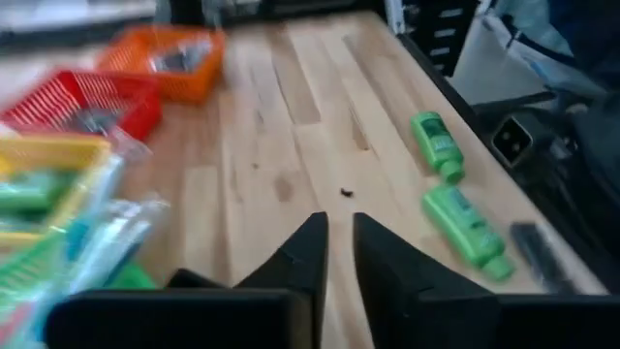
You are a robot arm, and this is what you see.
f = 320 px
### I need to point straight at the comb located at column 542, row 257. How much left/right, how much up/down?
1: right 207 mm, down 115 mm 2: right 207 mm, up 115 mm 3: left 207 mm, up 115 mm 4: left 207 mm, down 115 mm
1: right 207 mm, down 115 mm

### Determine if the end effector, advanced 310 mm along its pointing direction, would still be short of the comb located at column 542, row 257.
1: No 2: Yes
1: No

### What's the horizontal offset of the bottles located at column 437, row 143 from the tool tip in this view?
1: left 134 mm 2: right 134 mm
2: right 134 mm

